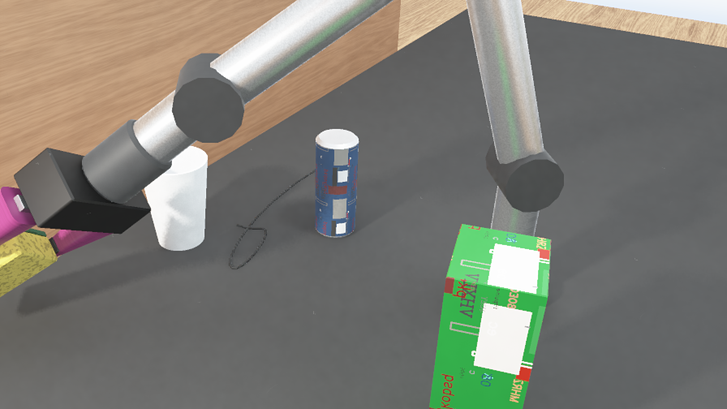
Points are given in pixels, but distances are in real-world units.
1. Can you measure the point at (x=492, y=32) to the point at (x=535, y=139)?
Measured point to point, the point at (x=492, y=32) and the point at (x=535, y=139) are 12.1 centimetres apart.
2. camera to the point at (x=535, y=139) distance pls
The point at (x=535, y=139) appears at a camera distance of 65.7 centimetres.
3. The point at (x=122, y=328) and the can at pixel (x=336, y=182): which one is nearer to the camera?
Of the point at (x=122, y=328) and the can at pixel (x=336, y=182), nearest the camera position is the point at (x=122, y=328).
4. Camera-to-cup at pixel (x=180, y=201) range?
The cup at pixel (x=180, y=201) appears at a camera distance of 79.8 centimetres.
5. Need depth of the point at (x=432, y=238) from the camera.
In this image, the depth of the point at (x=432, y=238) is roughly 88.7 centimetres.
6. Which has the larger distance to the camera, the point at (x=378, y=278) or the point at (x=492, y=32)?
Between the point at (x=378, y=278) and the point at (x=492, y=32), the greater distance from the camera belongs to the point at (x=378, y=278).
7. Let me know the depth of the point at (x=355, y=43).
The depth of the point at (x=355, y=43) is 187.4 centimetres.
8. Guess how far the point at (x=152, y=190) is from the lens.
In camera coordinates, the point at (x=152, y=190) has a depth of 79.0 centimetres.
